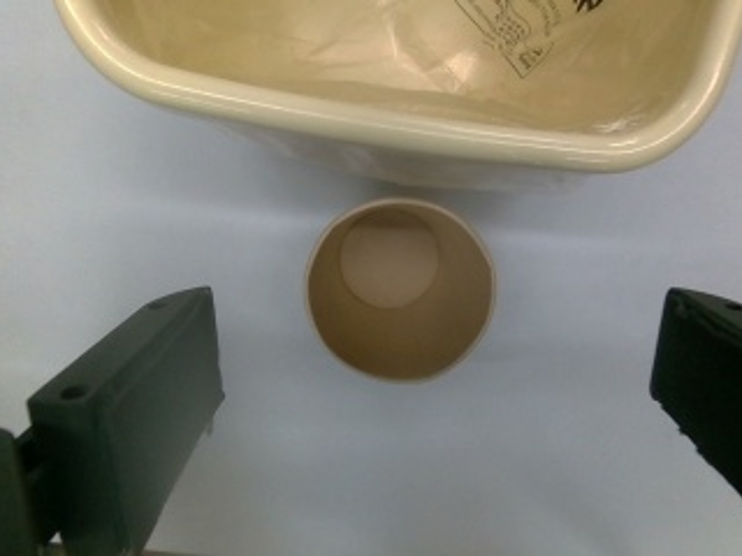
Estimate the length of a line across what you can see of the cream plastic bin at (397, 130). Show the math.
Physical size: about 13.6 cm
Opposite edges: (135, 93), (719, 93)
Apparent size = 719 - 135 = 584 px
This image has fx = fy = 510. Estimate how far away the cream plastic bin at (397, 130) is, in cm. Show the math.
Distance from the camera = focal length * physical size / apparent size = 510 * 13.6 / 584 = 11.9 cm
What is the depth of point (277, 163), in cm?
25.8
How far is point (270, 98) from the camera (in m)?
0.12
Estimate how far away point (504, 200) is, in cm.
26.8
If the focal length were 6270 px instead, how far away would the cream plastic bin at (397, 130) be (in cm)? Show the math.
Distance from the camera = focal length * physical size / apparent size = 6270 * 13.6 / 584 = 146.0 cm
